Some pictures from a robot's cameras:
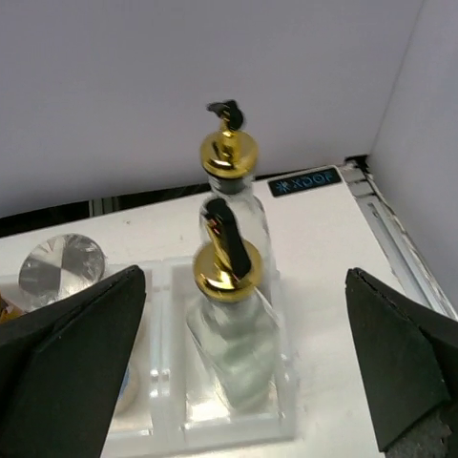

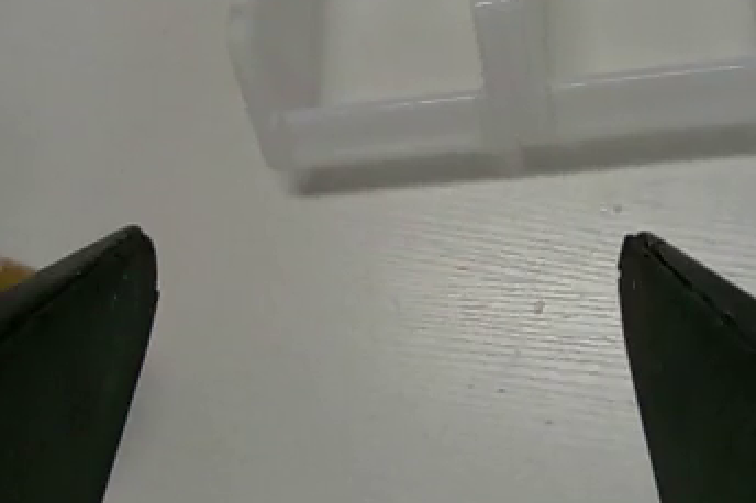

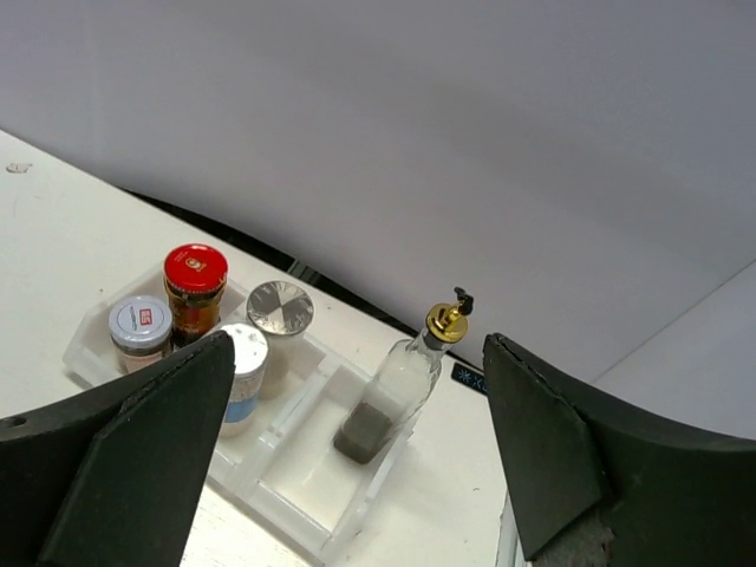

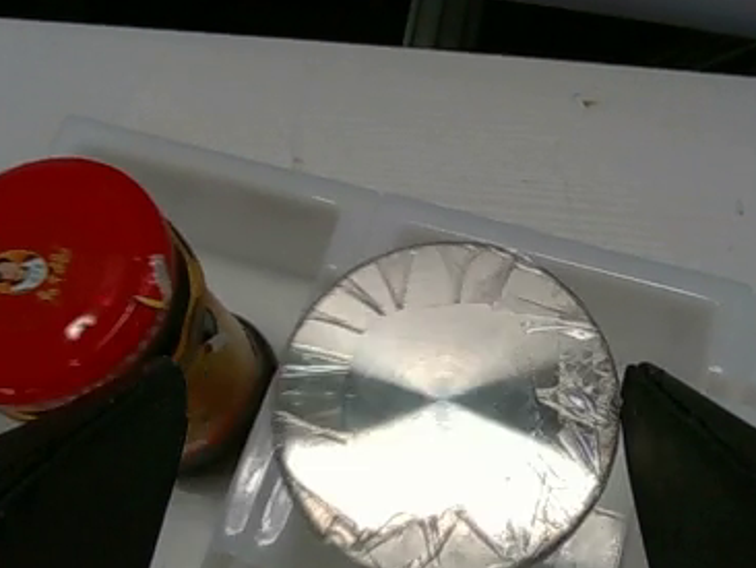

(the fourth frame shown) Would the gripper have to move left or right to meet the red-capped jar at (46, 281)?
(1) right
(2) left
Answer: 2
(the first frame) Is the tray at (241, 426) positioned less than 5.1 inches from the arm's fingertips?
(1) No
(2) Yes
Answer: 1
